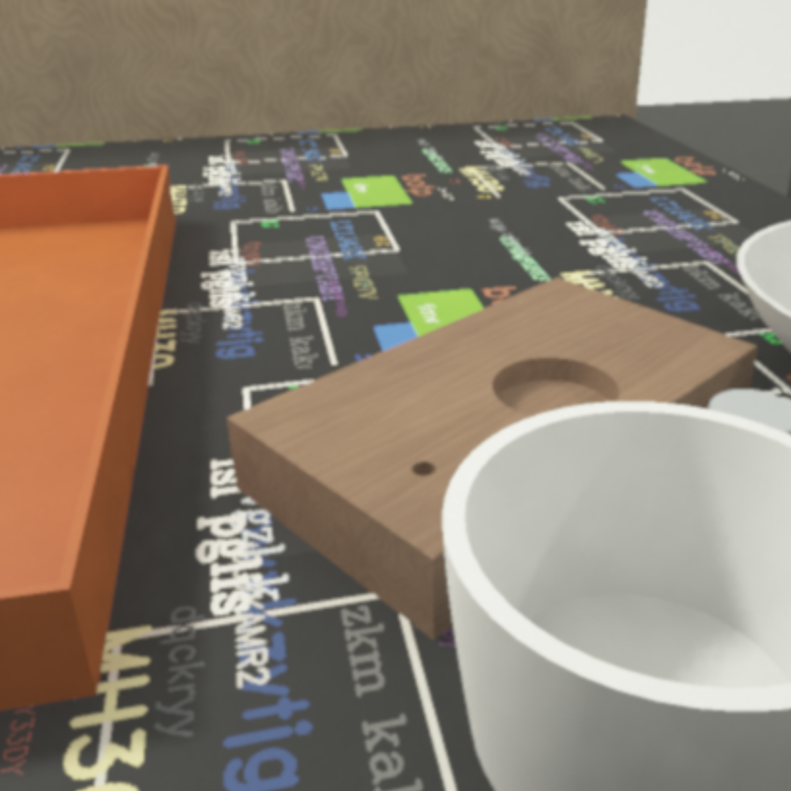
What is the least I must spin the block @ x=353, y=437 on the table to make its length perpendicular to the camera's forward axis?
42 deg

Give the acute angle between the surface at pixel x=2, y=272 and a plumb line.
90 deg

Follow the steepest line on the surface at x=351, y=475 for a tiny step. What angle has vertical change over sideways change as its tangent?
0 deg

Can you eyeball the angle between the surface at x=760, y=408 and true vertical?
90 deg

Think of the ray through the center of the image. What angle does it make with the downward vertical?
60 deg

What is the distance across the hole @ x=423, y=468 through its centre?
0.3 inches

